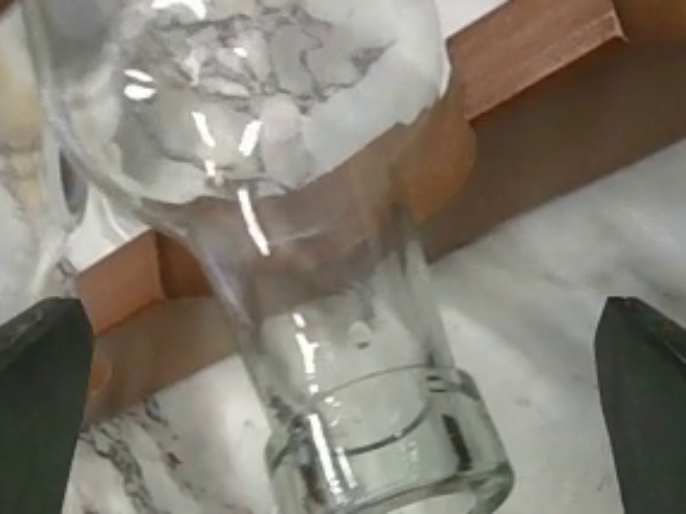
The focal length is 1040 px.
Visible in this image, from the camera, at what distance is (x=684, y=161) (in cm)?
16.9

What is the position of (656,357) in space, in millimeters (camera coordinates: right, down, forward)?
(36, 11, 119)

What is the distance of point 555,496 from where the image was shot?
0.595 feet

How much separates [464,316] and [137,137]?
0.08m

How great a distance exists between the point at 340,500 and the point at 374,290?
0.089 feet

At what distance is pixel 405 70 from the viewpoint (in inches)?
5.79

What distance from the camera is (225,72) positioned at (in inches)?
5.70

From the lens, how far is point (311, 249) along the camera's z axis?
0.14 metres

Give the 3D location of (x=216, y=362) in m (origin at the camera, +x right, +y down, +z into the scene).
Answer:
(-0.029, 0.024, 0.240)

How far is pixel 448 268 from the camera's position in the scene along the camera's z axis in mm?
199

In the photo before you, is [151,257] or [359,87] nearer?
[359,87]

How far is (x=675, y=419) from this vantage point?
0.362 feet

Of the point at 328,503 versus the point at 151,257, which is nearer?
the point at 328,503

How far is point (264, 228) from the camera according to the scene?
0.14 m

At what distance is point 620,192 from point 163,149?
0.08 meters

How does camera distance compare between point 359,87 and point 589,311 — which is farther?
point 589,311

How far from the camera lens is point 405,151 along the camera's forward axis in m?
0.15

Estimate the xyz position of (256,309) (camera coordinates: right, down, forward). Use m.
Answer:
(-0.012, 0.007, 0.142)

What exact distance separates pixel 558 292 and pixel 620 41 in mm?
59

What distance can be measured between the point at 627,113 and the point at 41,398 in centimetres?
9.3
